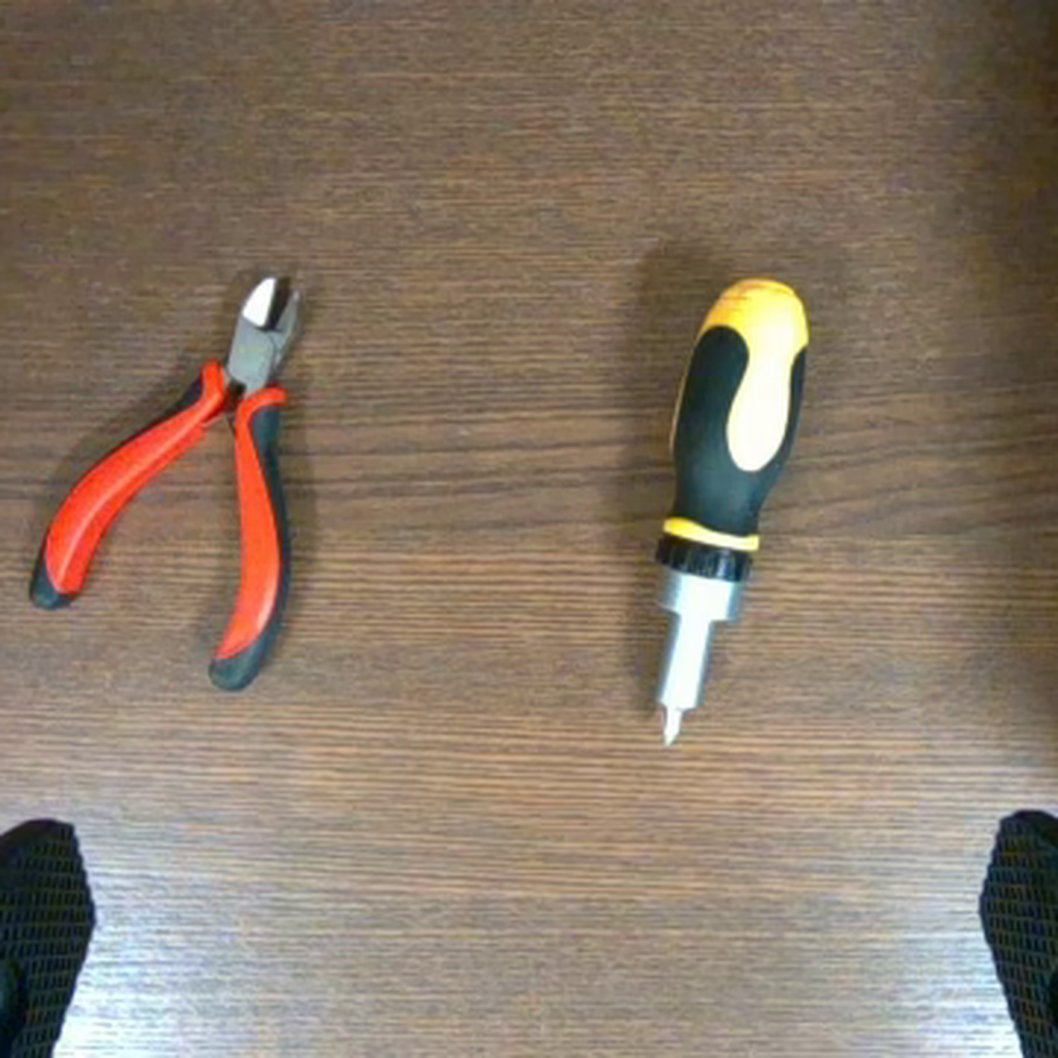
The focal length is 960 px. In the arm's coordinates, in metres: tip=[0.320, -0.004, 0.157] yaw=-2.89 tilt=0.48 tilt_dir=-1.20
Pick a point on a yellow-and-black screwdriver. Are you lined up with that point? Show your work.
Yellow-and-black screwdriver: at (727, 471)
Where the gripper would land: (575, 665)
Gap right in the picture ≈ 0.038 m
Gap up in the picture ≈ 0.050 m
Picture right, in the arm's axes = (cos(yaw), sin(yaw)) = (cos(-2.89), sin(-2.89)) = (-0.969, -0.249)
Picture up, in the arm's axes = (-sin(yaw), cos(yaw)) = (0.249, -0.969)
Move = gap right · picture right + gap up · picture up = 0.038 · (-0.969, -0.249) + 0.050 · (0.249, -0.969) = (-0.024, -0.058) m
Target = tip + move = (0.320, -0.004) + (-0.024, -0.058) = (0.296, -0.062) m
Length of the move = √((-0.024)² + (-0.058)²) = 0.063 m
Lined up (within 0.02 m)? 0.063 ≥ 0.02, so no
